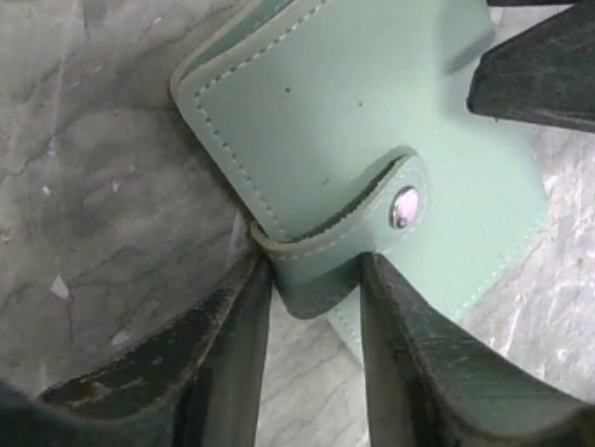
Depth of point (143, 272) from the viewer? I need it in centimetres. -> 13.6 centimetres.
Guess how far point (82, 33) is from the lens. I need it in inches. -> 4.5 inches.
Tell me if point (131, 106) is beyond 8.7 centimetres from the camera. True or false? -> True.
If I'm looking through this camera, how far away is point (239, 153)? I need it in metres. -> 0.129 metres.
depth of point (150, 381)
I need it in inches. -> 3.2 inches.
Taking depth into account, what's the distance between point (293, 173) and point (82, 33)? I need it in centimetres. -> 4.6 centimetres.
